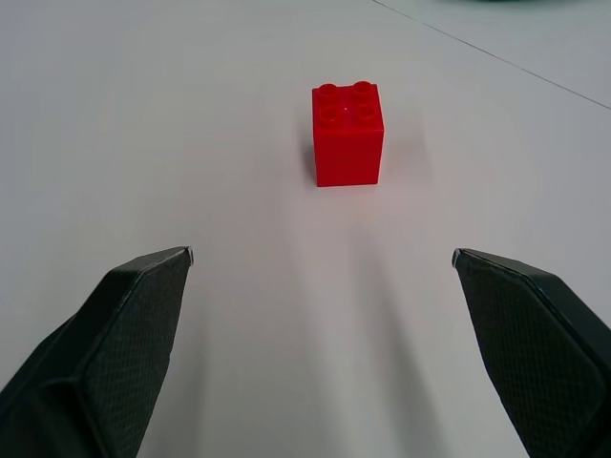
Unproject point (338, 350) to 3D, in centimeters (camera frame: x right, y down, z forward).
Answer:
(1.4, 4.7, 14.4)

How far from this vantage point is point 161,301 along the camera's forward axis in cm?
8.0

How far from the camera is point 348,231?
0.175 m

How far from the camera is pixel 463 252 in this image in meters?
0.098

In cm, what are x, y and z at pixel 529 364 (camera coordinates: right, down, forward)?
(4.2, 2.5, 6.9)

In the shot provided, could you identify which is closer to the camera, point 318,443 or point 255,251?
point 318,443

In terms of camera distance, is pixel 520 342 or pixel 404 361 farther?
pixel 404 361

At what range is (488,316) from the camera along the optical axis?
0.274ft

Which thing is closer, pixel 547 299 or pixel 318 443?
pixel 547 299

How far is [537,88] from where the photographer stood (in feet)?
0.726

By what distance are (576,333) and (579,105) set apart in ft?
0.680

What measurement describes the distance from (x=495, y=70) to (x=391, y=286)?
0.548 ft

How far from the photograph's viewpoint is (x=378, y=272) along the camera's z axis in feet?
0.530

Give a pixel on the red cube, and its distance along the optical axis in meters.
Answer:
(347, 132), 0.162 meters

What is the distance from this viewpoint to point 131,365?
0.066m

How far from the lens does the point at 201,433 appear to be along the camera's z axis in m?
0.122

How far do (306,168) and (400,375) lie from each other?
111mm

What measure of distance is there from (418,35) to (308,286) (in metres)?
0.205
